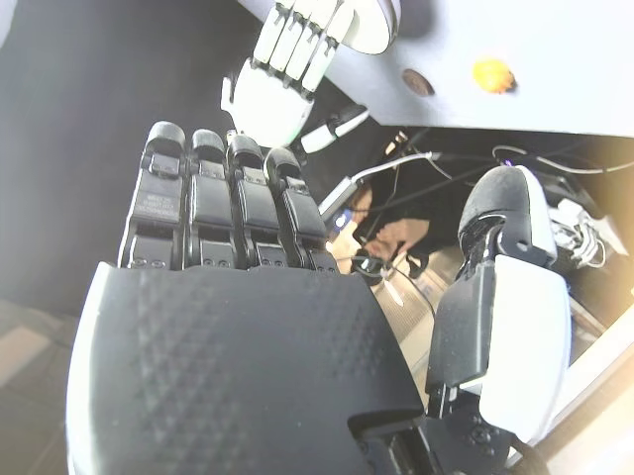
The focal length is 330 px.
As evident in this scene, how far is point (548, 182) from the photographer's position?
916 millimetres
